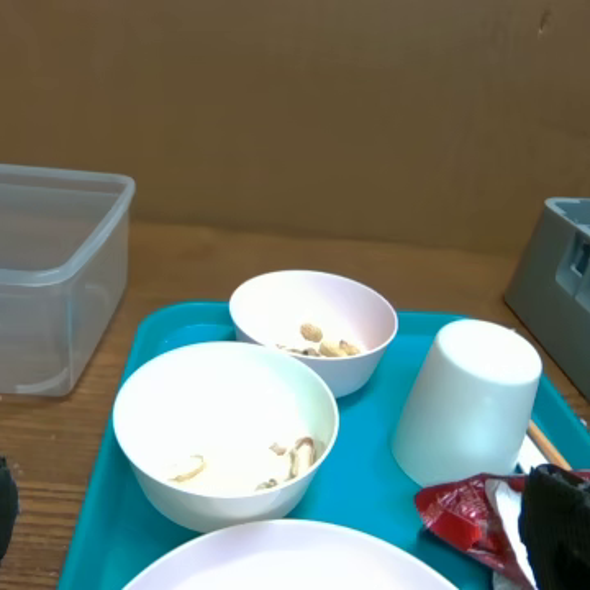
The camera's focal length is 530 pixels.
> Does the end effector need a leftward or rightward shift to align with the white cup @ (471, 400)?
Looks like right.
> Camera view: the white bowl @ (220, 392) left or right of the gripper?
From what I can see, left.
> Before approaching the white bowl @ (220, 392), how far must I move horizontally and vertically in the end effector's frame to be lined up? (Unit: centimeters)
The gripper should go 3.0 cm left and 12.4 cm down.
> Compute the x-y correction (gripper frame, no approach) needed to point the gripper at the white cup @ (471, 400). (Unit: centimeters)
The alignment correction needed for the white cup @ (471, 400) in the gripper's own frame is 10.6 cm right and 9.9 cm down.
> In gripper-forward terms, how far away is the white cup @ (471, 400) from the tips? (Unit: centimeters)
Around 15.6 cm forward.
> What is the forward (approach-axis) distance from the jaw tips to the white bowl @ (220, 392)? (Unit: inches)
Estimated 7.7 in.
